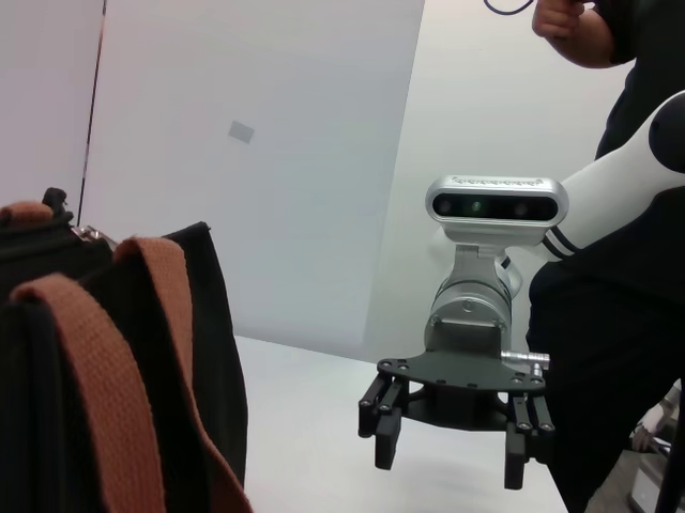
* **depth diff the surface at (409, 288) - the surface at (16, 97):** 1.107 m
* **measured depth of the surface at (612, 275):** 0.891 m
* **far object the surface at (142, 93) vs the surface at (438, 80):** the surface at (438, 80)
